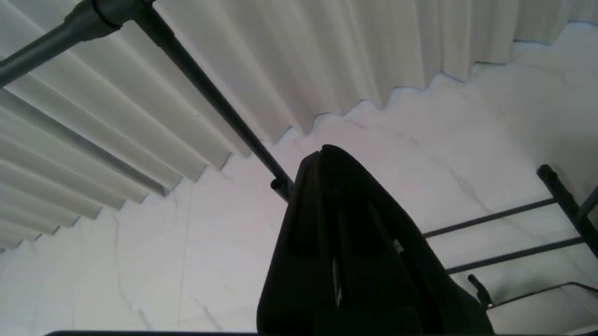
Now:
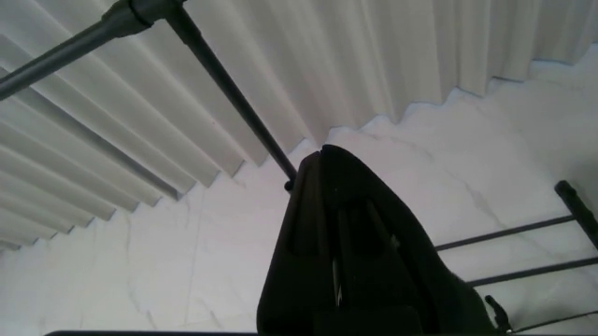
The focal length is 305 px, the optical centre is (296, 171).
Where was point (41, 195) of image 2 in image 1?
[22, 198]
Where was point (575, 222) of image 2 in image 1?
[556, 205]
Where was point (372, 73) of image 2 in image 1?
[356, 61]
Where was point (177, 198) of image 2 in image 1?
[164, 194]
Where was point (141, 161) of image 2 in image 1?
[125, 158]
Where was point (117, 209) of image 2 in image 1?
[103, 207]
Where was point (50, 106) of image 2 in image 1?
[24, 107]
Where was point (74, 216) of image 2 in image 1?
[59, 216]
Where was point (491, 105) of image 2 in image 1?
[475, 91]
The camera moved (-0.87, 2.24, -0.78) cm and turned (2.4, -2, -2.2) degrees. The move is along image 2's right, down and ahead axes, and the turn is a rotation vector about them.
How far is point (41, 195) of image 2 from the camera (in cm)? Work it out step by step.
In image 1: (22, 198)
Lens distortion: small
Corrected for the turn = (22, 198) rotated by (-2.4, 2, 2.2) degrees = (39, 200)
Parallax in y = 200 - 195 = 5 px, too small to triangulate
Depth by eye ≈ 172.3 cm
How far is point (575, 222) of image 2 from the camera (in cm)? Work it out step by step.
In image 1: (556, 205)
Lens distortion: small
Corrected for the turn = (556, 205) rotated by (-2.4, 2, 2.2) degrees = (575, 230)
Parallax in y = 230 - 222 = 8 px, too small to triangulate
Depth by eye ≈ 98.4 cm
